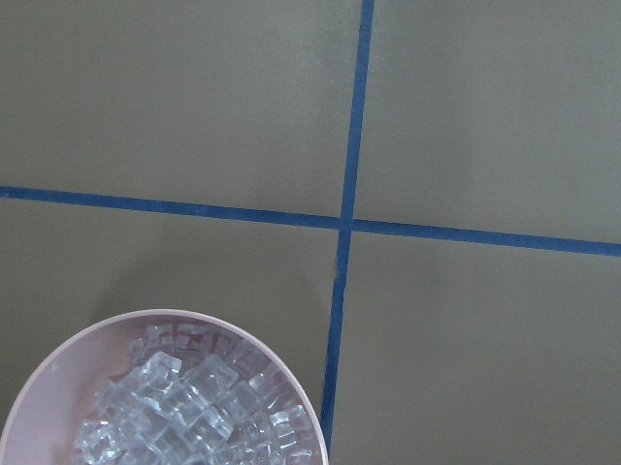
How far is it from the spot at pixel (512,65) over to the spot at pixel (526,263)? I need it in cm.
around 16 cm
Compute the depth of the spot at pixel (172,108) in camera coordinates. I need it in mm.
around 382 mm
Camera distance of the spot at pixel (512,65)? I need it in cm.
around 37 cm
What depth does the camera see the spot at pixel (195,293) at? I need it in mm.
around 369 mm
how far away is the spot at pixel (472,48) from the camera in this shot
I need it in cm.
around 37 cm
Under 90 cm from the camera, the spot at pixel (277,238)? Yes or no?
yes
